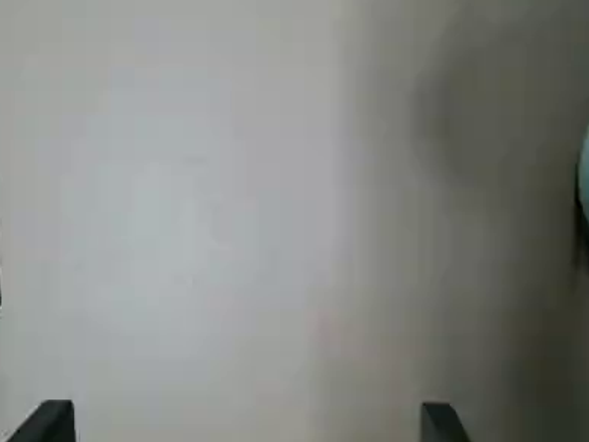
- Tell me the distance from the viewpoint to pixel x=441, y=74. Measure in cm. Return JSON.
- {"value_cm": 56.9}
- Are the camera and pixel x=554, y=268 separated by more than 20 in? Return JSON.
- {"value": true}
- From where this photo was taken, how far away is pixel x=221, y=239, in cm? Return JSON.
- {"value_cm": 60.5}
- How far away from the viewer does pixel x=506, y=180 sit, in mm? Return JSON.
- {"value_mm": 592}
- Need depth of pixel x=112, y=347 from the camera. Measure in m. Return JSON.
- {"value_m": 0.630}
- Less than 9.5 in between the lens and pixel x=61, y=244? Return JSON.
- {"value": false}
